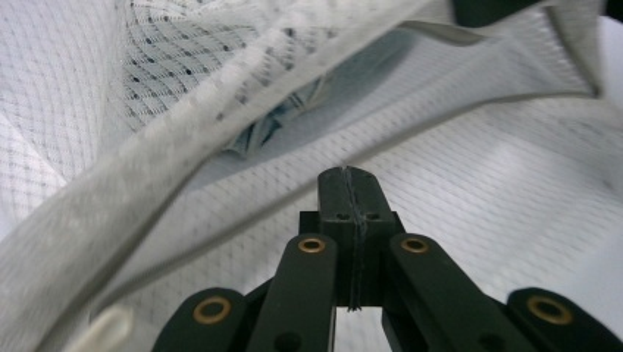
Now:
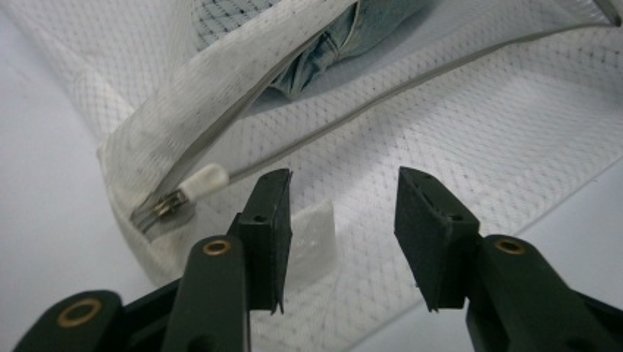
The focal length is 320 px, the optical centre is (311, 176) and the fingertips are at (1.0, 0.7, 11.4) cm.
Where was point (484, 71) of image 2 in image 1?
[462, 131]
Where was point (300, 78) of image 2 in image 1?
[258, 137]
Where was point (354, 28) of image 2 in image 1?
[324, 83]
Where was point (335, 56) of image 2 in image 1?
[301, 111]
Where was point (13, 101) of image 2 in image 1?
out of view
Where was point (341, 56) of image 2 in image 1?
[308, 109]
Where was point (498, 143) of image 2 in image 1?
[475, 224]
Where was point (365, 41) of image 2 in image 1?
[336, 91]
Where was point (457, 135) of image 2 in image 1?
[431, 215]
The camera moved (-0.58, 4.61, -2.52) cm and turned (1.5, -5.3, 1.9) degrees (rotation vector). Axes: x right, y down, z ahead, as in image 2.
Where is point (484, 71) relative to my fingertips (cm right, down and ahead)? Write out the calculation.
Same point in image 1: (462, 131)
Lens distortion: small
Without the rotation = (462, 131) rotated by (-1.5, 5.3, -1.9) degrees = (498, 132)
Shift in y = 132 - 71 = 61 px
Pixels from centre = 132 - 176 = -44 px
Depth = (focal length × move down - pixels from centre × move ahead) / shift = (320 × 4.61 - (-44) × (-2.52)) / 61 = (1475.2 - 110.88) / 61 = 1364.32 / 61 = 22.4 cm
Right of the camera = (x - centre x) × depth / focal length = (484 - 311) × 22.4 / 320 = 12.1 cm
Down from the camera = (y - centre y) × depth / focal length = (71 - 176) × 22.4 / 320 = -7.3 cm
Offset = (right, down, depth) - fingertips = (12.1, -7.3, 22.4) - (1.0, 0.7, 11.4) = (11.1, -8.0, 11.0) cm
Between the fingers? no
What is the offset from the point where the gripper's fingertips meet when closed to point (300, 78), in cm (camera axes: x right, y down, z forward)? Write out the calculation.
Same point in image 1: (258, 137)
Lens distortion: small
Without the rotation = (258, 137) rotated by (-1.5, 5.3, -1.9) degrees = (287, 147)
Shift in y = 147 - 78 = 69 px
Pixels from centre = 147 - 176 = -29 px
Depth = (focal length × move down - pixels from centre × move ahead) / shift = (320 × 4.61 - (-29) × (-2.52)) / 69 = (1475.2 - 73.08) / 69 = 1402.12 / 69 = 20.3 cm
Right of the camera = (x - centre x) × depth / focal length = (300 - 311) × 20.3 / 320 = -0.7 cm
Down from the camera = (y - centre y) × depth / focal length = (78 - 176) × 20.3 / 320 = -6.2 cm
Offset = (right, down, depth) - fingertips = (-0.7, -6.2, 20.3) - (1.0, 0.7, 11.4) = (-1.7, -6.9, 8.9) cm
Between the fingers? no
